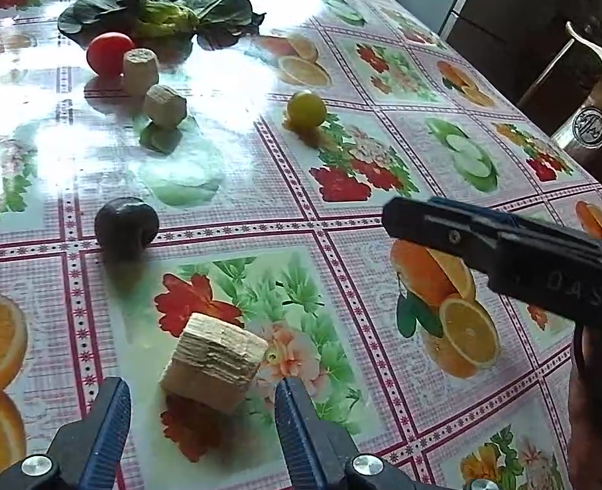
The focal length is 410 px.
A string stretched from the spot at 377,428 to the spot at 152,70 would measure 235 millimetres.
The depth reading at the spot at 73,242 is 158 millimetres.
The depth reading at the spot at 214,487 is 121 millimetres.
